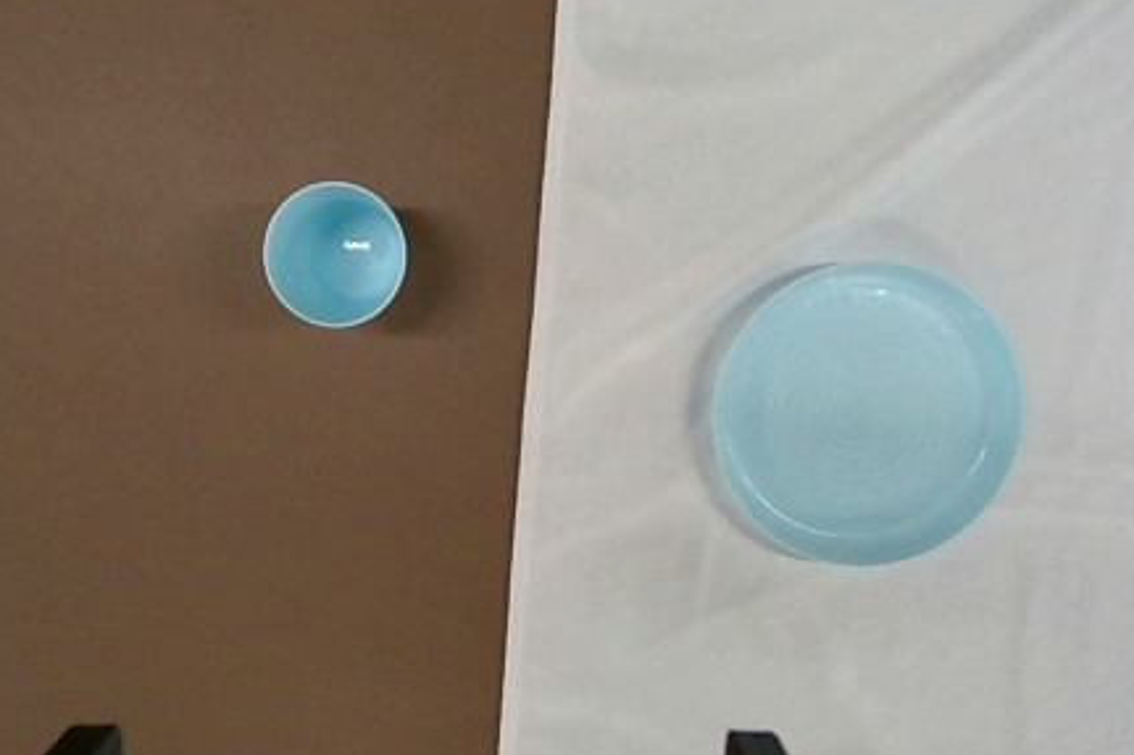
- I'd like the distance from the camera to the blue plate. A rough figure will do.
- Estimated at 62 cm.
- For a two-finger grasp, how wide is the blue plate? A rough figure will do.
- Roughly 19 cm.
